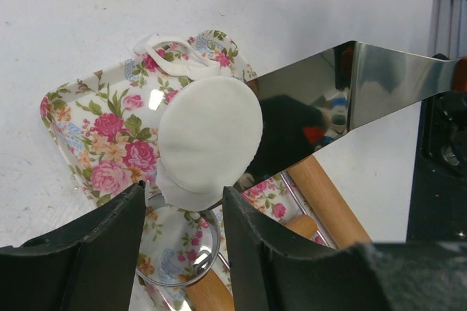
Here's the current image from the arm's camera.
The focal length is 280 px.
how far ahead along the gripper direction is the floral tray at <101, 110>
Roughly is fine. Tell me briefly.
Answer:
12 cm more.
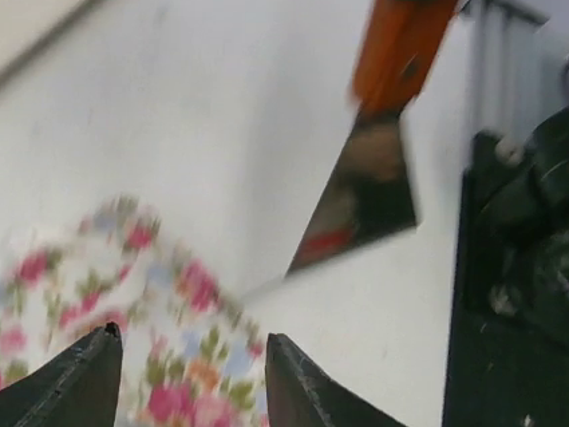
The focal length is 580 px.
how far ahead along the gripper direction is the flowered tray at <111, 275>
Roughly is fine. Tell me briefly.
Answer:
18 cm more.
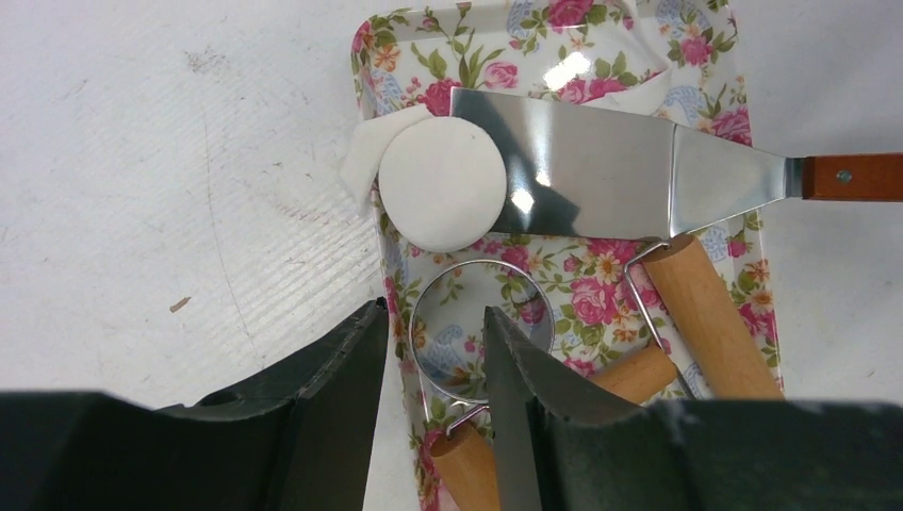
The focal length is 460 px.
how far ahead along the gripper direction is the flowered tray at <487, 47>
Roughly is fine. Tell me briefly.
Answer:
17 cm more.
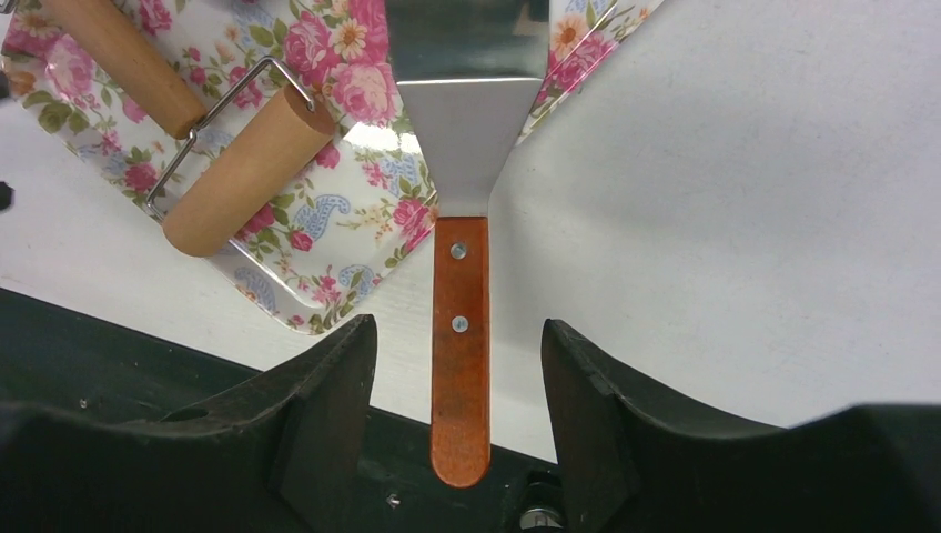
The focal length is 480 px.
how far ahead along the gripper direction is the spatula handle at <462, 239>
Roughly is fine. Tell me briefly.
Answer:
6 cm more.
